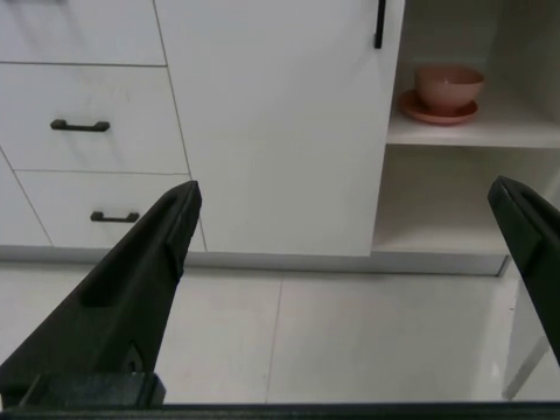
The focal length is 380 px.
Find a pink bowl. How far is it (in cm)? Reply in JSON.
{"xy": [442, 95], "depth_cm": 79.3}
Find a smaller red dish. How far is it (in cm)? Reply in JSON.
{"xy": [413, 109], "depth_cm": 82.2}
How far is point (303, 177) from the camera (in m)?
0.784
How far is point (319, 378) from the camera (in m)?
0.788
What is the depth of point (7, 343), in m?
0.836
